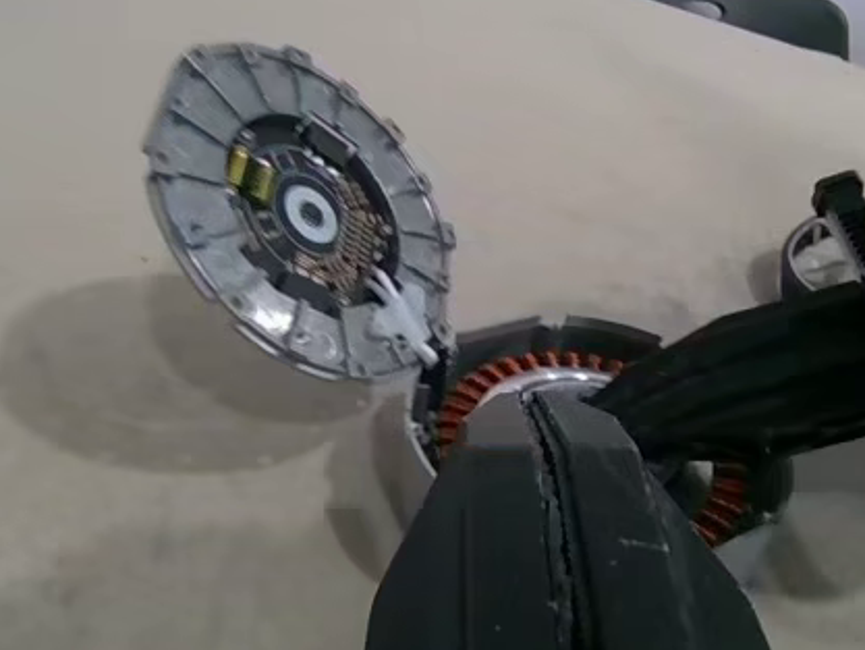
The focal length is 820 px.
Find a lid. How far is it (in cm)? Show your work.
Location: (293, 206)
Edges: (171, 81), (438, 348)
Apparent span = sqrt((438 - 171)^2 + (348 - 81)^2) = 378 px
Physical span ≈ 8.9 cm
Distance from the camera = focal length * physical span / apparent span = 820 * 8.9 / 378 = 19.3 cm
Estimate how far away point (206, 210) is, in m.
0.176
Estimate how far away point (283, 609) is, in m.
0.169
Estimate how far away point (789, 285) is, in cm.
30.4
